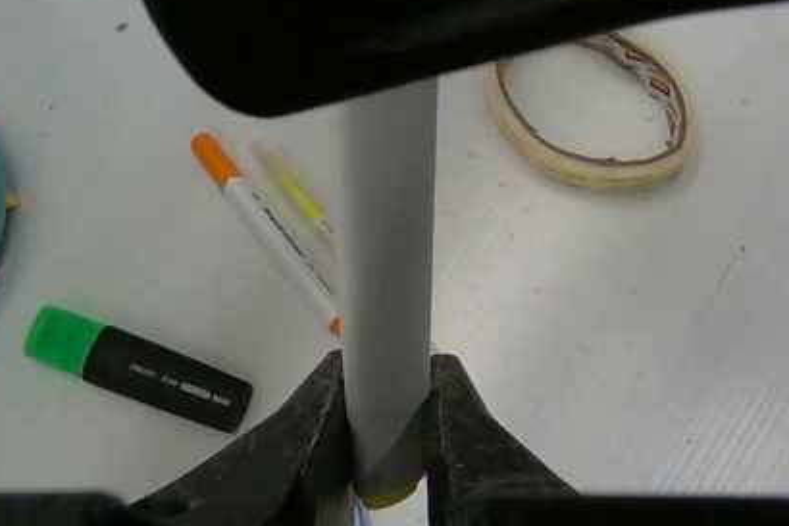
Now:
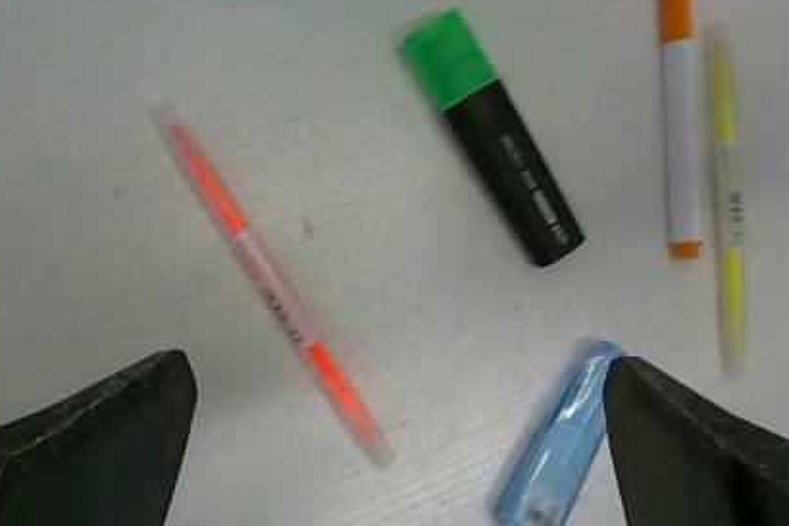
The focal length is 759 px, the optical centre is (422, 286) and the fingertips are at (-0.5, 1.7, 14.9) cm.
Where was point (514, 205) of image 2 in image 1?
[176, 406]
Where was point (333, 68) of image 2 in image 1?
[2, 405]
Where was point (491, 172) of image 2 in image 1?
[144, 395]
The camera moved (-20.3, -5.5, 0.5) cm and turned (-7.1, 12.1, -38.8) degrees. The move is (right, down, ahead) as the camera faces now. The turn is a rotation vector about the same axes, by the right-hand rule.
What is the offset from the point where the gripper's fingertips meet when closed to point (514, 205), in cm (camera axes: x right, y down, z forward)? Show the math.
Same point in image 1: (176, 406)
Lens distortion: small
Without the rotation = (176, 406) rotated by (7.1, -12.1, 38.8) degrees = (2, 70)
Parallax in x = 2 − 514 = -512 px
Pixels from centre = 2 − 422 = -420 px
Depth = (focal length × move right − pixels from centre × move ahead) ÷ parallax = (759 × (-20.3) − (-420) × 0.5) ÷ (-512) = (-15407.7 − (-210)) ÷ (-512) = -15197.7 ÷ (-512) = 29.7 cm
Right of the camera = (x − centre x) × depth ÷ focal length = (514 − 422) × 29.7 ÷ 759 = 3.6 cm
Down from the camera = (y − centre y) × depth ÷ focal length = (205 − 286) × 29.7 ÷ 759 = -3.2 cm
Offset = (right, down, depth) − fingertips = (3.6, -3.2, 29.7) − (-0.5, 1.7, 14.9) = (4.1, -4.9, 14.8) cm
Between the fingers? no
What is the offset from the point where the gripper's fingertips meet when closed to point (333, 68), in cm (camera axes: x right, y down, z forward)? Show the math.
Same point in image 1: (2, 405)
Lens distortion: small
Without the rotation = (2, 405) rotated by (7.1, -12.1, 38.8) degrees = (-179, -69)
Parallax in x = -179 − 333 = -512 px
Pixels from centre = -179 − 422 = -601 px
Depth = (focal length × move right − pixels from centre × move ahead) ÷ parallax = (759 × (-20.3) − (-601) × 0.5) ÷ (-512) = (-15407.7 − (-300.5)) ÷ (-512) = -15107.2 ÷ (-512) = 29.5 cm
Right of the camera = (x − centre x) × depth ÷ focal length = (333 − 422) × 29.5 ÷ 759 = -3.5 cm
Down from the camera = (y − centre y) × depth ÷ focal length = (68 − 286) × 29.5 ÷ 759 = -8.5 cm
Offset = (right, down, depth) − fingertips = (-3.5, -8.5, 29.5) − (-0.5, 1.7, 14.9) = (-3.0, -10.2, 14.6) cm
Between the fingers? no
